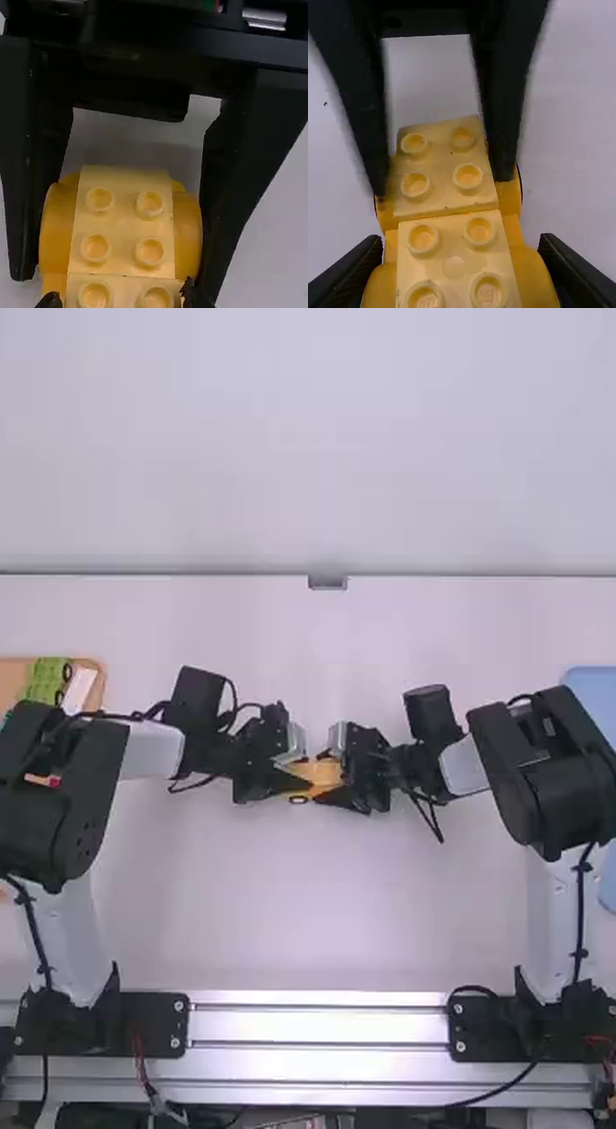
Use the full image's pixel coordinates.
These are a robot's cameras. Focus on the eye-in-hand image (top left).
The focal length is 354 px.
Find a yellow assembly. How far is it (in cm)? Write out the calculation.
Position in the image: (185, 232)
Edges: (42, 280), (183, 280)
Apparent span = 183 - 42 = 141 px
Actual span ≈ 4.5 cm
Distance from the camera = focal length · actual span / apparent span = 354 · 4.5 / 141 = 11.3 cm
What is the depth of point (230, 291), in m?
0.14
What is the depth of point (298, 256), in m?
0.15
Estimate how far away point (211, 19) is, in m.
0.10
